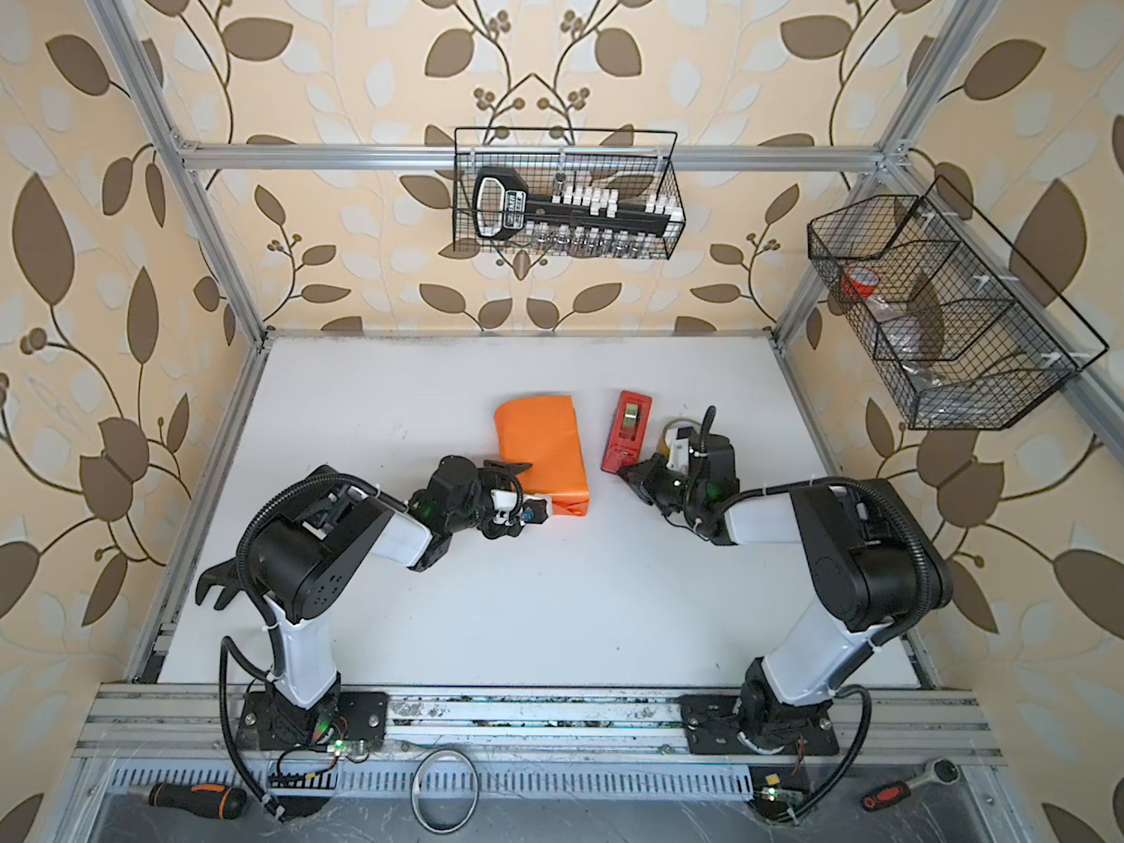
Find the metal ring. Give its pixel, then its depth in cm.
(432, 753), 69.0 cm
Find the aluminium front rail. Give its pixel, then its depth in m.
(117, 724), 0.768 m
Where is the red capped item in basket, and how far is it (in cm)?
(856, 284), 81.6 cm
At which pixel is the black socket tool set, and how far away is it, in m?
(503, 207), 0.854 m
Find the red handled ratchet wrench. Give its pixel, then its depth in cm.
(945, 770), 70.8 cm
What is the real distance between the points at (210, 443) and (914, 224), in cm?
128.5
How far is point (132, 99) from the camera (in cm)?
85.0
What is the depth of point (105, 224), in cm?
78.9
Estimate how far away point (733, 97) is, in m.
0.870
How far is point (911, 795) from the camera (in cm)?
69.3
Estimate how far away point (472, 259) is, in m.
1.117
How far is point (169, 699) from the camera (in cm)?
79.0
